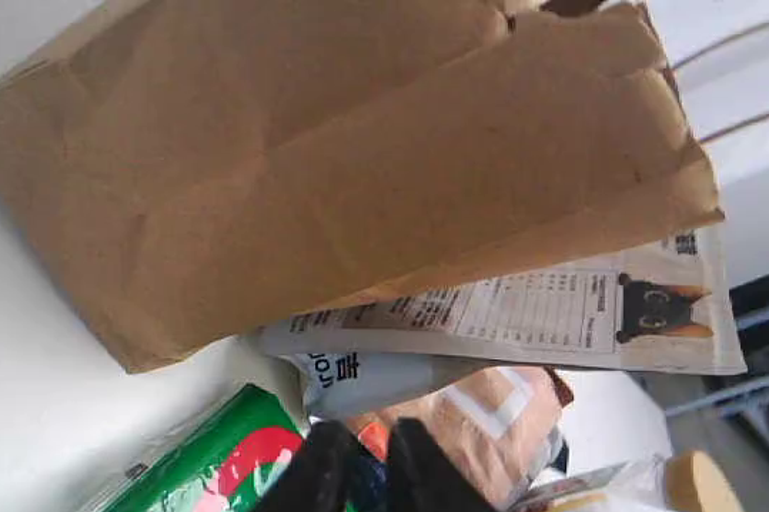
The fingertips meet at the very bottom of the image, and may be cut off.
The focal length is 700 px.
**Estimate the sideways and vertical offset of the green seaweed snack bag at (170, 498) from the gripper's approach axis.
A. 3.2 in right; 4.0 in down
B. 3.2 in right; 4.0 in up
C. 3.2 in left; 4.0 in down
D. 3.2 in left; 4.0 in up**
C. 3.2 in left; 4.0 in down

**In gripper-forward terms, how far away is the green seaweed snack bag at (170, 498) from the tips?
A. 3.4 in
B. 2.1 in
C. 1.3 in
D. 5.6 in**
D. 5.6 in

